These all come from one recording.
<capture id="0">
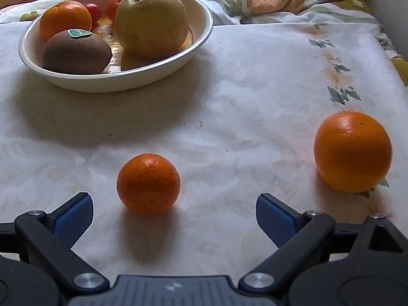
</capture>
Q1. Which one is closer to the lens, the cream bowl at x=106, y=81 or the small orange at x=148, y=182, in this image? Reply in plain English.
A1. The small orange is closest.

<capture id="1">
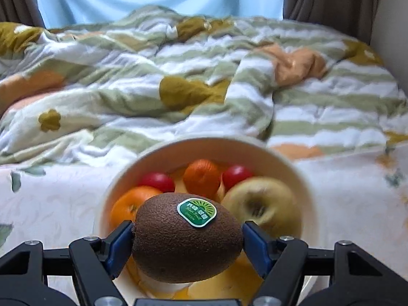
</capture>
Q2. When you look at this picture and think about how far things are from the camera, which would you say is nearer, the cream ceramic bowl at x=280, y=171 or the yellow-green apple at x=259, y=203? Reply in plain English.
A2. It looks like the yellow-green apple is nearer.

